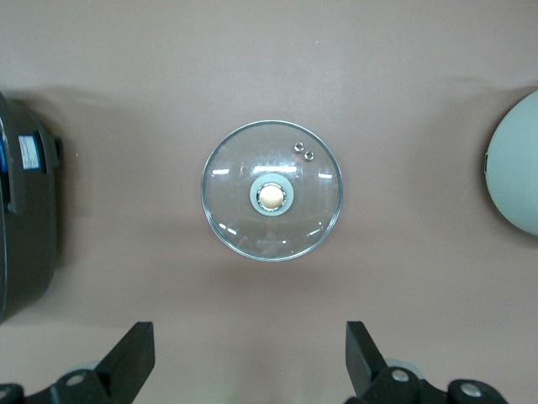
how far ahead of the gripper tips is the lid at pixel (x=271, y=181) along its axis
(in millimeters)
Around 364 mm to go.

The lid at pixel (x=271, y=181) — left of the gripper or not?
nope

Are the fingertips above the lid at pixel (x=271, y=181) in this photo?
Nope.

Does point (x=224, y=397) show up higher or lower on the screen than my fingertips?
In the shot, point (x=224, y=397) appears lower than the fingertips.

